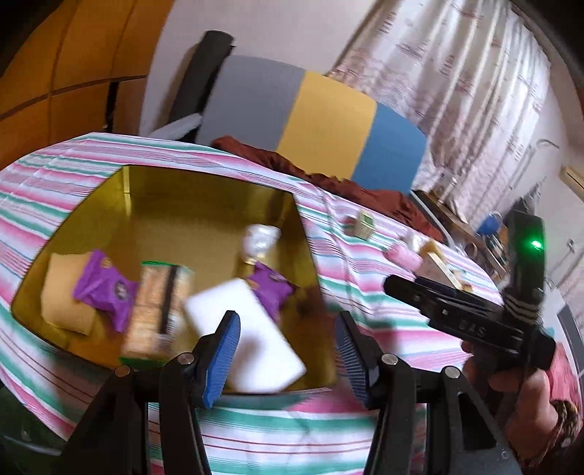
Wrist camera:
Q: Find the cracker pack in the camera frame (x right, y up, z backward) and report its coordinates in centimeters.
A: -10.5, -4.0, -15.7
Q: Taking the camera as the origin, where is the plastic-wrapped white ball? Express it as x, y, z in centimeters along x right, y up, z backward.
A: -2.8, 2.1, -24.9
